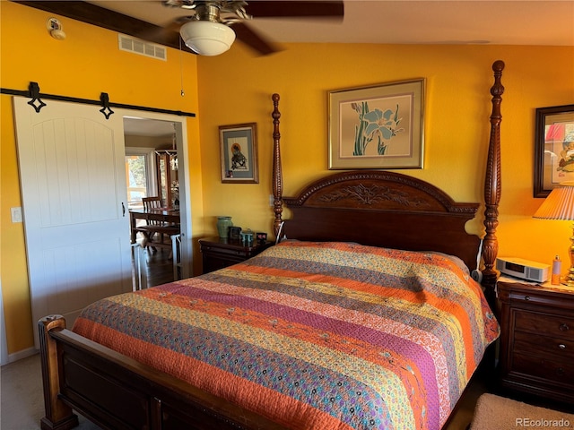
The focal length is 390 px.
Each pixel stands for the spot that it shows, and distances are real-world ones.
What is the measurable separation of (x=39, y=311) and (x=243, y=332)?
2.31m

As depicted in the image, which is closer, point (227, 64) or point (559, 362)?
point (559, 362)

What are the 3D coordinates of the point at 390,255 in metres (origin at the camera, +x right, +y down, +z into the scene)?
(0.73, 0.29, 2.72)

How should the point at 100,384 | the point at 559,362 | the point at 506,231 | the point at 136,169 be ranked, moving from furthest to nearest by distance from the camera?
the point at 136,169
the point at 506,231
the point at 559,362
the point at 100,384

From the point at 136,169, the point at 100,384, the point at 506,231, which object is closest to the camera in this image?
the point at 100,384

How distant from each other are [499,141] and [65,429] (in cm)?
320

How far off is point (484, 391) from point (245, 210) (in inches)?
103

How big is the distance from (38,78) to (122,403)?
260 cm

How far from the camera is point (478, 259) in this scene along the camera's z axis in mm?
2746

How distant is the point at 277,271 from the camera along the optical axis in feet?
9.35

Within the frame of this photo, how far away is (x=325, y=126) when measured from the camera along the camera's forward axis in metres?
3.42

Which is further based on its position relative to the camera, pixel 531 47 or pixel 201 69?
pixel 201 69

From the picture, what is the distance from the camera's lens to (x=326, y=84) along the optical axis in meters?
3.39

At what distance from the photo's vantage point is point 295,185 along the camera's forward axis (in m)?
3.66

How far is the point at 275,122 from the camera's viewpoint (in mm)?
3619

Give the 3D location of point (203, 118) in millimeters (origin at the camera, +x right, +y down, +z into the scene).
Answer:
(-928, -1067, 4289)

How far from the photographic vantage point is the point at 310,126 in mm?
3512

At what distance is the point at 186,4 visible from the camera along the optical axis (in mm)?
1732

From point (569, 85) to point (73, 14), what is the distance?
3.66 m

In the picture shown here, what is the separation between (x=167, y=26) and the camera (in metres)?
2.05

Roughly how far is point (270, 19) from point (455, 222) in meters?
1.87

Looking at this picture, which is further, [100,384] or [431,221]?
[431,221]

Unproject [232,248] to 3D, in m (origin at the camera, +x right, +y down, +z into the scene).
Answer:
(-0.51, 0.32, 3.65)
